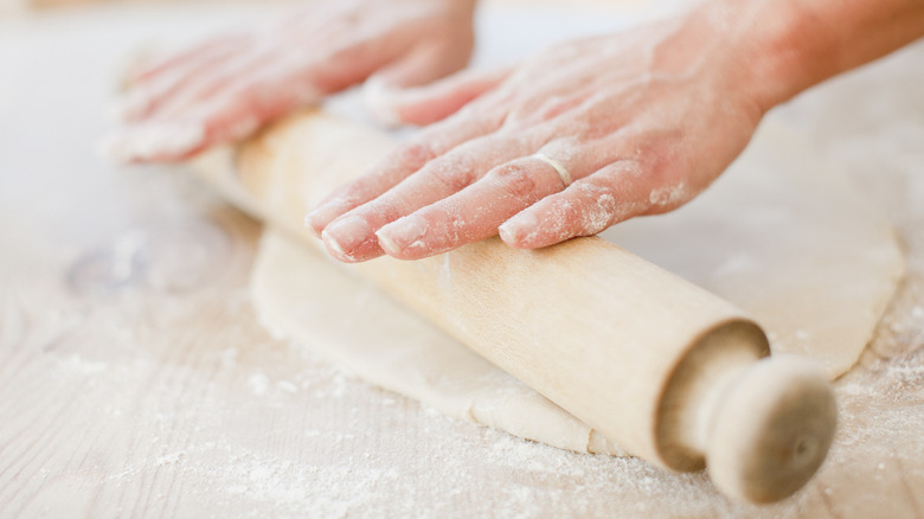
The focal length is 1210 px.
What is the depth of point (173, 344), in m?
0.561
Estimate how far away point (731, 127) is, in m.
0.526
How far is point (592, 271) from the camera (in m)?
0.450
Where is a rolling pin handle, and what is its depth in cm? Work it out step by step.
Position in the image: (770, 429)
Edge pixels: (731, 495), (808, 360)
Span in the image = sqrt((808 - 731)**2 + (495 - 360)**2) = 155 px
True span ~ 5.3 cm
Depth = focal length * true span / span in the image = 1210 * 5.3 / 155 = 41.4 cm
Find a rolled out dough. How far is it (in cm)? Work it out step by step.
Position in the image: (706, 243)
Edge pixels: (270, 328), (896, 243)
Span in the image = sqrt((896 - 270)**2 + (328 - 243)**2) = 632 px
True span ~ 29.7 cm
Depth = focal length * true span / span in the image = 1210 * 29.7 / 632 = 56.9 cm
